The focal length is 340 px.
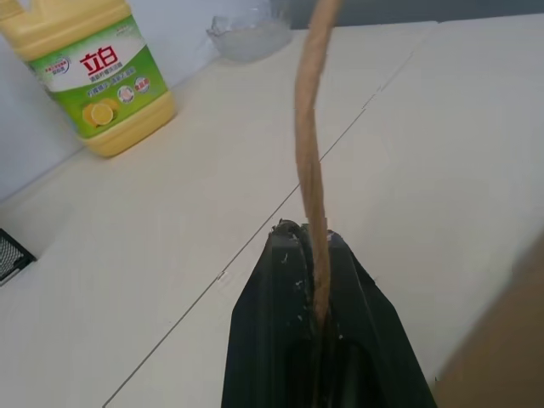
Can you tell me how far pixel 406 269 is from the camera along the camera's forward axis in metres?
0.213

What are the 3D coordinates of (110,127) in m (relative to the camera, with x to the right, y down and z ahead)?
(-0.212, -0.102, 0.440)

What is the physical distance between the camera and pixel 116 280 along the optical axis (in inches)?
11.13

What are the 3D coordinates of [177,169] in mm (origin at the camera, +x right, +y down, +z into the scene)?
(-111, -42, 397)

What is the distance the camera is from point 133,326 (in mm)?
242

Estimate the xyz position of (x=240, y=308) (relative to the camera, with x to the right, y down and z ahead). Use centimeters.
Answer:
(-0.6, 2.0, 6.6)

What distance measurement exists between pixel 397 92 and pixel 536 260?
0.246 meters

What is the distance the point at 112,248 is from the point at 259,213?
0.147 meters

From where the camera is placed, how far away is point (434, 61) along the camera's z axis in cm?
40.7

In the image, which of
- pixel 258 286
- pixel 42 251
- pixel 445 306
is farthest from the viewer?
pixel 42 251

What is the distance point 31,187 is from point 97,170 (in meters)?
0.110

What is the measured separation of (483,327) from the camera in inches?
6.89

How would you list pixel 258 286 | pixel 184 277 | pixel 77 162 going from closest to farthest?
pixel 258 286 → pixel 184 277 → pixel 77 162

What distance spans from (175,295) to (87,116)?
0.293m

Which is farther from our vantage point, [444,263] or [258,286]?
[444,263]

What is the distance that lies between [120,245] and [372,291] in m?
0.301

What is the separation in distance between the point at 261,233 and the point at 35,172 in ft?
1.336

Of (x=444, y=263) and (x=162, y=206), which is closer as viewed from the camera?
(x=444, y=263)

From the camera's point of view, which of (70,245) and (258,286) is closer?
(258,286)

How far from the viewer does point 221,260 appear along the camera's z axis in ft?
0.876

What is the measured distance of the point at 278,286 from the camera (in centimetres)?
6.5

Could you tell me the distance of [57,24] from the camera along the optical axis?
1.203ft

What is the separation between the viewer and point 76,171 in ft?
1.548
